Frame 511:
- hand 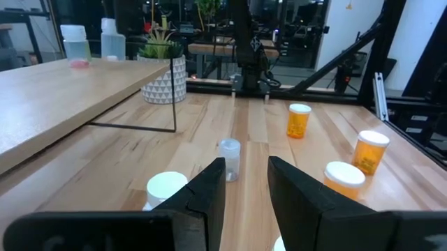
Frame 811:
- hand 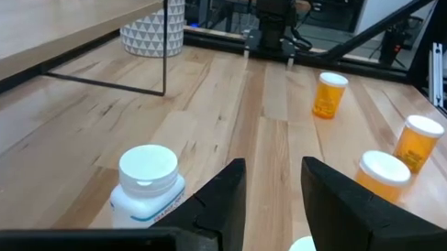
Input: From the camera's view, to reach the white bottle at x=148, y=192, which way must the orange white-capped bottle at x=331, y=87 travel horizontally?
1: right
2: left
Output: 2
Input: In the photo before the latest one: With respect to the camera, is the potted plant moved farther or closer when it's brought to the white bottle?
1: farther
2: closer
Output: 2
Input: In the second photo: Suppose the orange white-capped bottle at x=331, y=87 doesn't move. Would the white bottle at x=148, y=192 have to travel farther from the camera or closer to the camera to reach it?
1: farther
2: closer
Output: 1
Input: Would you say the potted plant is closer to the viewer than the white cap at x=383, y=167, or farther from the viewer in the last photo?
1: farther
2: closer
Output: 1
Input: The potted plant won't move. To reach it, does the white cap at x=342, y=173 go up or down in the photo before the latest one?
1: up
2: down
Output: 1
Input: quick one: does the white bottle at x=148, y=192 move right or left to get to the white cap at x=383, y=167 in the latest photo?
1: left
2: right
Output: 2
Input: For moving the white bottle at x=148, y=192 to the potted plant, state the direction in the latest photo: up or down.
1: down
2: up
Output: 2
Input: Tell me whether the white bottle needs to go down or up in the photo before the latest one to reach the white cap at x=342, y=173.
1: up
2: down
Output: 2
